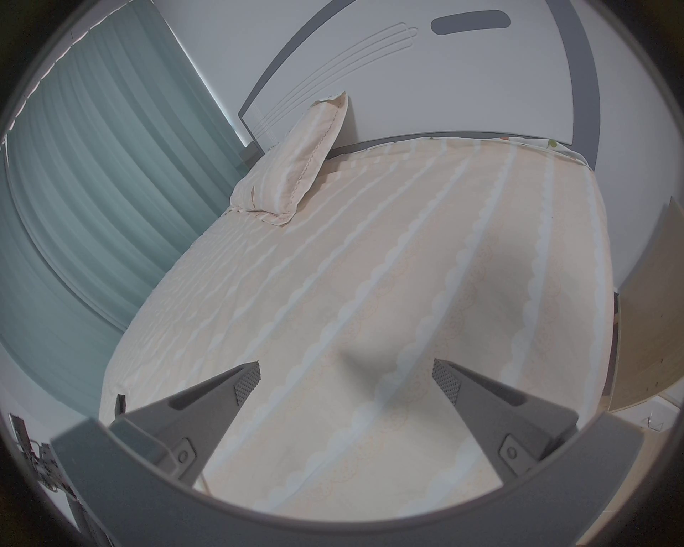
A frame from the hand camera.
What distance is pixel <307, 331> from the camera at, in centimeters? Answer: 19.7 cm or so.
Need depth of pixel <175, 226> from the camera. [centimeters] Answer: It's 105.3 cm away.
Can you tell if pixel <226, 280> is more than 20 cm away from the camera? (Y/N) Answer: Y.
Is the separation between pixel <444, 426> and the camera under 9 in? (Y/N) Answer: Y.
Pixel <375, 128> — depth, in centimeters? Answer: It's 45.3 cm away.
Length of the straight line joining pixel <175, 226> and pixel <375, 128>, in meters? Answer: Roughly 1.460 m in a straight line.
